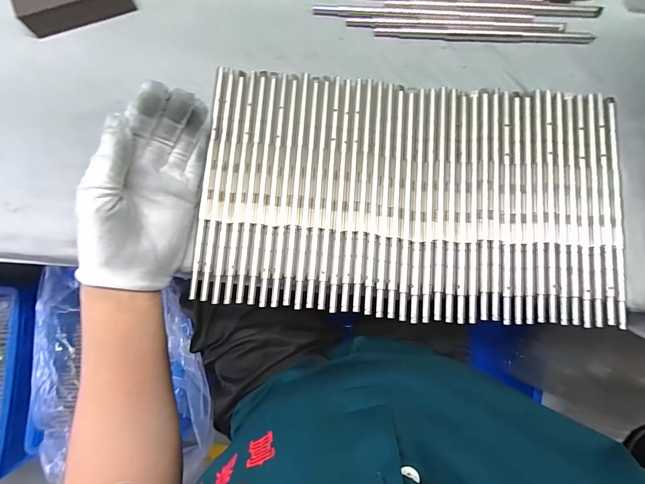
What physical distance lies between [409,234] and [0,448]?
0.96m

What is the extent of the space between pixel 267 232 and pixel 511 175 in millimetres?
228

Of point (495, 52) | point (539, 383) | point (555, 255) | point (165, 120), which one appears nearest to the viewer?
point (165, 120)

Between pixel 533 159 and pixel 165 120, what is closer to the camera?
pixel 165 120

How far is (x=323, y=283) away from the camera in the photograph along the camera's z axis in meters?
0.28

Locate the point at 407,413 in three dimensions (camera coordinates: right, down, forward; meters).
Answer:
(0.052, 0.104, 0.195)

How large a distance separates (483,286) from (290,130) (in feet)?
0.73

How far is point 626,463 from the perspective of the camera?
0.17 m

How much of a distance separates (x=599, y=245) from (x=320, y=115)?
277 mm

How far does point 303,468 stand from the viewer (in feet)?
0.59

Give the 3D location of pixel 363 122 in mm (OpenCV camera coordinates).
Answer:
(38, -111, 298)

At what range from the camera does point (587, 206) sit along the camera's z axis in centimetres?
29.2

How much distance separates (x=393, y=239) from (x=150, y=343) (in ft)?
0.74

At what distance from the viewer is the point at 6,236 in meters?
0.28

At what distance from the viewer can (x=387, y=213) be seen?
0.941 feet

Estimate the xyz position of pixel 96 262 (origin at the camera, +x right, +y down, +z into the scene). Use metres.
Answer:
(-0.163, 0.015, 0.231)

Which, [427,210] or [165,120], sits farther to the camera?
[427,210]

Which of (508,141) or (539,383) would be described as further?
(539,383)

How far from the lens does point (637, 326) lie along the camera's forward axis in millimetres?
353

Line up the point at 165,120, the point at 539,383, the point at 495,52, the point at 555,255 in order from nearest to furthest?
the point at 165,120 < the point at 555,255 < the point at 495,52 < the point at 539,383

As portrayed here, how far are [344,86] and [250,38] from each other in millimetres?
108

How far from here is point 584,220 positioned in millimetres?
290

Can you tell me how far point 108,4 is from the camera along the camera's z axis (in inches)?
11.84
